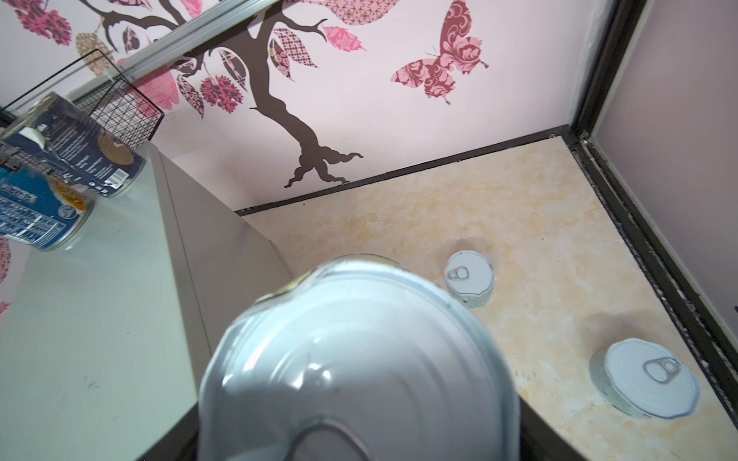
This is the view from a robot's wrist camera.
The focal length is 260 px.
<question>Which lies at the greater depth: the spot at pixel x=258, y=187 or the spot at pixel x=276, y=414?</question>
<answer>The spot at pixel x=258, y=187 is the more distant one.</answer>
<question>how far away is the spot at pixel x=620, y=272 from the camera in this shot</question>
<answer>Approximately 0.393 meters.</answer>
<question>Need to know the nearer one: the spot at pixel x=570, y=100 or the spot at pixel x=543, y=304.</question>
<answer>The spot at pixel x=543, y=304 is closer.</answer>
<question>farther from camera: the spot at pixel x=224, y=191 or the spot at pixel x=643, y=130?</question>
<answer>The spot at pixel x=224, y=191 is the farther one.</answer>
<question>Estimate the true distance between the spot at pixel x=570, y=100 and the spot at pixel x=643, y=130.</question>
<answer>Around 0.150 meters.</answer>
